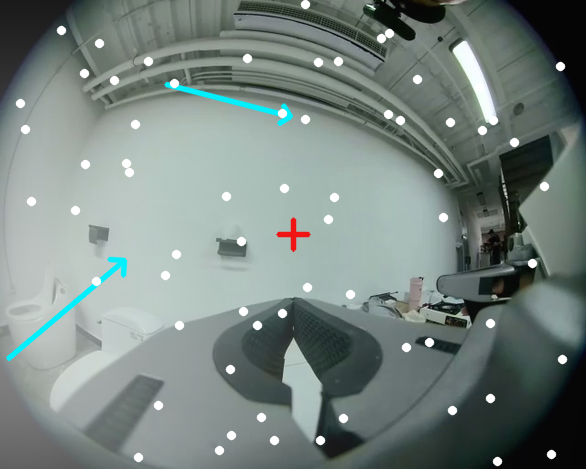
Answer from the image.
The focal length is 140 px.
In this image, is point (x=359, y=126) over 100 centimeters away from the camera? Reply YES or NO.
YES.
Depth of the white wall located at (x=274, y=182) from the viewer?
About 95 centimeters.
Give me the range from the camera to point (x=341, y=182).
About 110 centimeters.
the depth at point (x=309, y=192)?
About 101 centimeters.
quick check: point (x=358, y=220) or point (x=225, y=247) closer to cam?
Point (x=225, y=247).
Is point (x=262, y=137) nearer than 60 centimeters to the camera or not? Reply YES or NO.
NO.
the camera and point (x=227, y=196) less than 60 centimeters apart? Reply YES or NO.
NO.
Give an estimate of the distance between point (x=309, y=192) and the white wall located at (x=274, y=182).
About 27 centimeters.
